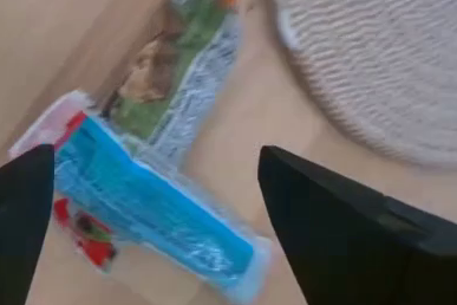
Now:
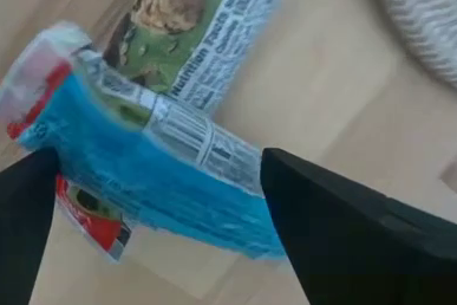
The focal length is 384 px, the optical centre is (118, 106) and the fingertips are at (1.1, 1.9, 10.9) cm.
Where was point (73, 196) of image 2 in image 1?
[74, 222]
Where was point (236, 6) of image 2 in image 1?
[194, 84]
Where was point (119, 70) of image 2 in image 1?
[113, 123]
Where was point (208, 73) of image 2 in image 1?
[174, 131]
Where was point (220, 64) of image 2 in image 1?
[183, 124]
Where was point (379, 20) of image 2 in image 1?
[303, 93]
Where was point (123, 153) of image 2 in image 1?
[120, 173]
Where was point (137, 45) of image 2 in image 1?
[123, 110]
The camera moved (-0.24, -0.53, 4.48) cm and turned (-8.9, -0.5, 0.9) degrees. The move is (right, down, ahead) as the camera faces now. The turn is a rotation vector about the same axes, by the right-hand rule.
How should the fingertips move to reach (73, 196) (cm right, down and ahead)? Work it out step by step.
In image 1: (74, 222)
Lens distortion: small
Corrected for the turn = (74, 222) rotated by (8.9, 0.5, -0.9) degrees = (80, 160)
Shift in y = 160 - 196 = -36 px
Pixels from centre = 160 - 106 = 54 px
Depth = (focal length × move down - pixels from centre × move ahead) / shift = (384 × (-0.53) - 54 × 4.48) / (-36) = (-203.52 - 241.92) / (-36) = -445.44 / (-36) = 12.4 cm
Right of the camera = (x - centre x) × depth / focal length = (73 - 118) × 12.4 / 384 = -1.5 cm
Down from the camera = (y - centre y) × depth / focal length = (196 - 106) × 12.4 / 384 = 2.9 cm
Offset = (right, down, depth) - fingertips = (-1.5, 2.9, 12.4) - (1.1, 1.9, 10.9) = (-2.6, 1.0, 1.5) cm
Between the fingers? maybe
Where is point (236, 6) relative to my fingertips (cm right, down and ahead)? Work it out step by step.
In image 1: (194, 84)
Lens distortion: small
Corrected for the turn = (194, 84) rotated by (8.9, 0.5, -0.9) degrees = (198, 22)
Shift in x = 198 - 236 = -38 px
Pixels from centre = 198 - 118 = 80 px
Depth = (focal length × move right - pixels from centre × move ahead) / shift = (384 × (-0.24) - 80 × 4.48) / (-38) = (-92.16 - 358.4) / (-38) = -450.56 / (-38) = 11.9 cm
Right of the camera = (x - centre x) × depth / focal length = (236 - 118) × 11.9 / 384 = 3.7 cm
Down from the camera = (y - centre y) × depth / focal length = (6 - 106) × 11.9 / 384 = -3.1 cm
Offset = (right, down, depth) - fingertips = (3.7, -3.1, 11.9) - (1.1, 1.9, 10.9) = (2.6, -5.0, 1.0) cm
Between the fingers? no
